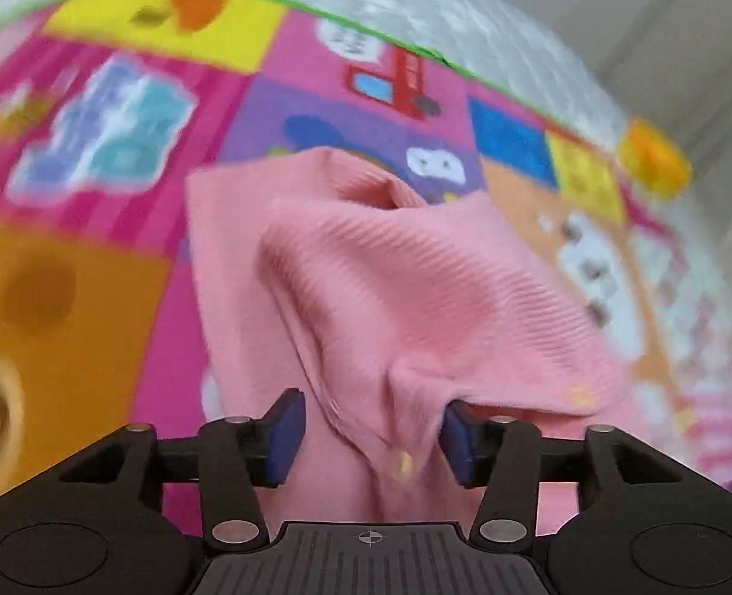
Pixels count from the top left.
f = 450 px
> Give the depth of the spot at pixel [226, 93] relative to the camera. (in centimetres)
28.8 centimetres
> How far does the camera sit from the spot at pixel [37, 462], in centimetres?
13.2 centimetres
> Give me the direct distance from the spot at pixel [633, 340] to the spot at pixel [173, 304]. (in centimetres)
33.6 centimetres
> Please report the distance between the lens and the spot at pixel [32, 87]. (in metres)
0.222 metres
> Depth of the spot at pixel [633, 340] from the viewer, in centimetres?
32.5 centimetres
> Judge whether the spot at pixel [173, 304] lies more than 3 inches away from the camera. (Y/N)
Y
